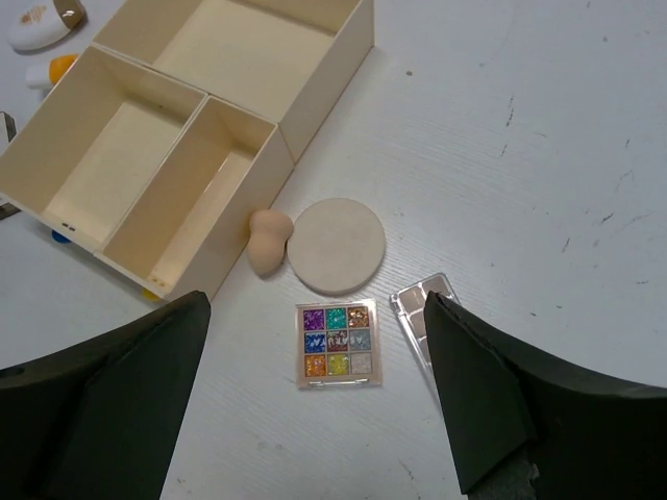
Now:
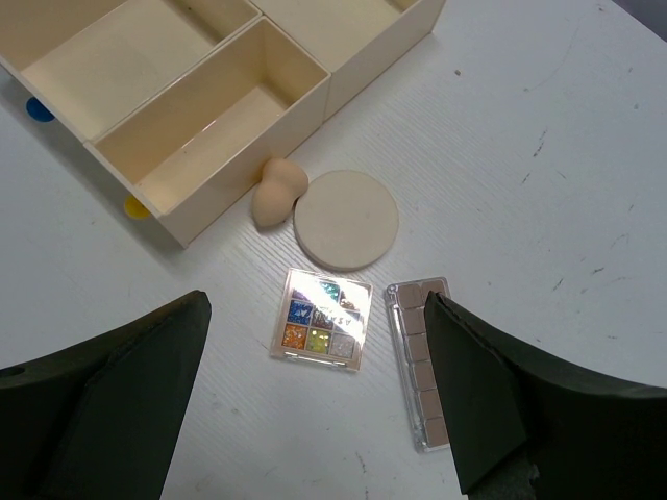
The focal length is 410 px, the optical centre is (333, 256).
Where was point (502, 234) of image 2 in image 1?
[493, 212]
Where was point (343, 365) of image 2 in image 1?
[366, 381]
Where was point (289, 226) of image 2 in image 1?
[288, 266]
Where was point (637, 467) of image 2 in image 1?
on the gripper
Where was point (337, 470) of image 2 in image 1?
[385, 482]
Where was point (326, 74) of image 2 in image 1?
[274, 126]
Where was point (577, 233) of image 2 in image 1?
[573, 187]
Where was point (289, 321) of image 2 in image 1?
[306, 353]
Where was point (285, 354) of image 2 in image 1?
[310, 384]
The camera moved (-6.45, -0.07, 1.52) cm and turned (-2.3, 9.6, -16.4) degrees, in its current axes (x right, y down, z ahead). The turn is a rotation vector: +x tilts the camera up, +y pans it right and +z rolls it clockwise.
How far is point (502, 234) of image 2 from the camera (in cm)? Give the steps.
In image 1: (493, 212)
Lens distortion: small
Corrected for the turn = (493, 212) rotated by (2.3, -9.6, 16.4) degrees = (427, 233)
Disparity in x = 427 - 502 = -75 px
Pixels from centre = 427 - 333 = 94 px
Depth = (focal length × move right - pixels from centre × move ahead) / disparity = (410 × (-6.45) - 94 × 1.52) / (-75) = (-2644.5 - 142.88) / (-75) = -2787.38 / (-75) = 37.2 cm
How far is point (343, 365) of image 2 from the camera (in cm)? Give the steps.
In image 1: (366, 381)
Lens distortion: small
Corrected for the turn = (366, 381) rotated by (2.3, -9.6, 16.4) degrees = (264, 359)
Disparity in x = 264 - 343 = -79 px
Pixels from centre = 264 - 333 = -69 px
Depth = (focal length × move right - pixels from centre × move ahead) / disparity = (410 × (-6.45) - (-69) × 1.52) / (-79) = (-2644.5 - (-104.88)) / (-79) = -2539.62 / (-79) = 32.1 cm
